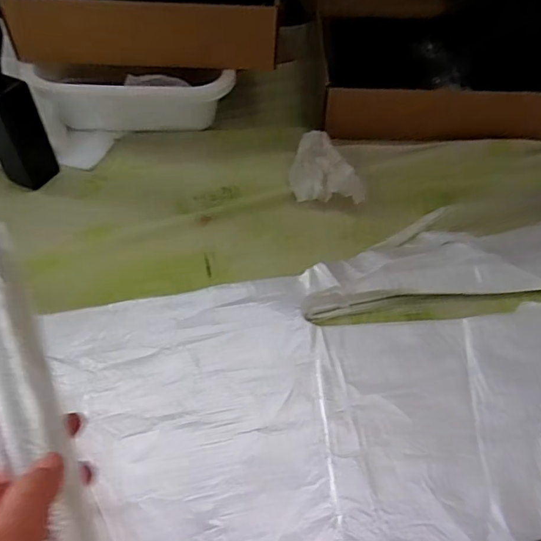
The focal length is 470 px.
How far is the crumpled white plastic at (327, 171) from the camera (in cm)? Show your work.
Edges: (289, 183), (363, 183)
True size ≈ 10.1 cm
Size in pixels = 363 - 289 = 74 px
Distance from the camera = focal length · true size / size in pixels = 470 · 10.1 / 74 = 64.1 cm
